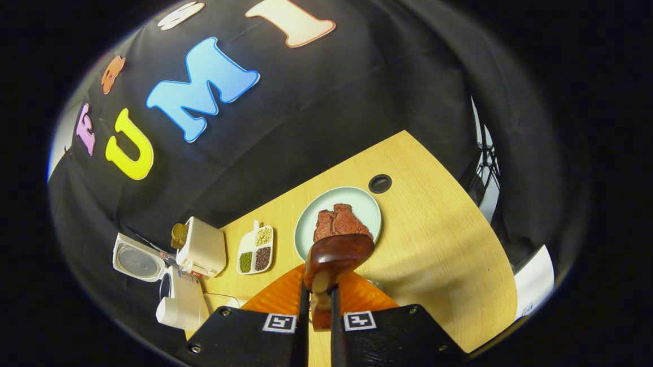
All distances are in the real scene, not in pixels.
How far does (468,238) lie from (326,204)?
31.3cm

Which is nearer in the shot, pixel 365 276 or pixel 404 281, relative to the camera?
pixel 404 281

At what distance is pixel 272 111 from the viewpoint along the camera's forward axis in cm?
49.1

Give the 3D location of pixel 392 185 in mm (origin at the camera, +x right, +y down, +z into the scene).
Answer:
(141, 3, 372)

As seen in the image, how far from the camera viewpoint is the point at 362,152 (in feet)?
1.619

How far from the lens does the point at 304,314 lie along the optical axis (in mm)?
70

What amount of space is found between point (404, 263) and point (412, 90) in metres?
0.523

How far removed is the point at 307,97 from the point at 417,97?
335 mm

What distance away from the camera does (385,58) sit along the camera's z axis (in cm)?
39.3

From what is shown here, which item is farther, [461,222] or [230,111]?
[230,111]

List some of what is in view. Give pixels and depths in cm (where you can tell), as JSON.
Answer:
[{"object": "pale green plate", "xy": [309, 223], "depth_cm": 41.5}, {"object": "rice cooker", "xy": [181, 307]}, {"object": "white toaster", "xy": [201, 247], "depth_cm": 44.4}]

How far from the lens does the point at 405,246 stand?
274 millimetres

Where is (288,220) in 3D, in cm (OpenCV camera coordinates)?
(-10.2, 11.2, 47.8)

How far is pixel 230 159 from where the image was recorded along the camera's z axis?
563mm

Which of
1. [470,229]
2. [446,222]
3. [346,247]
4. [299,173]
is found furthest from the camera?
[299,173]

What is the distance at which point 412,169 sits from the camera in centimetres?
36.8

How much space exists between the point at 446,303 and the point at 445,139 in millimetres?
574

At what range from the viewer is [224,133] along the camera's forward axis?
1.659 ft
